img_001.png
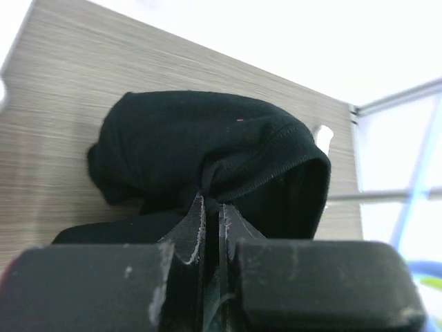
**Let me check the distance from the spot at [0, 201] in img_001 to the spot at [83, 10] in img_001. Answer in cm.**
28.9 centimeters.

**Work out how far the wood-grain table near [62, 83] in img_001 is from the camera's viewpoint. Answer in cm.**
36.3 centimeters.

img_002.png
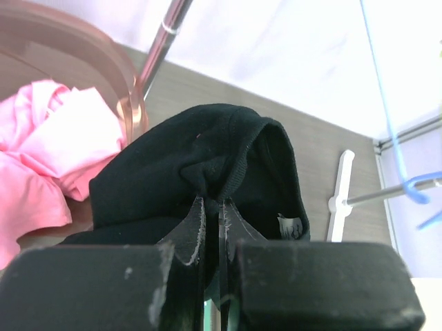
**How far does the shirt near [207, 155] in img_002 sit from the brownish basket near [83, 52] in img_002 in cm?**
47.1 centimeters.

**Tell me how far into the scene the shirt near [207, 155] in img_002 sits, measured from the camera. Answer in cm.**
14.7 centimeters.

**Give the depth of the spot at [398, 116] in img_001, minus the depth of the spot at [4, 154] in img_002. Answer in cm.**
40.0 centimeters.

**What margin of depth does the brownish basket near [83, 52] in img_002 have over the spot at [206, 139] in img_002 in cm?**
34.4 centimeters.

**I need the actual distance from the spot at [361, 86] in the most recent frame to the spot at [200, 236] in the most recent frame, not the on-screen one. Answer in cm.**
77.3 centimeters.

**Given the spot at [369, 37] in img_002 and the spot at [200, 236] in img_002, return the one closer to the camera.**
The spot at [200, 236] in img_002.

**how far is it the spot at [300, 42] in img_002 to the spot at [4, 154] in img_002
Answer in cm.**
58.7 centimeters.

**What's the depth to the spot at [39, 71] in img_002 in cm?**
48.8 centimeters.

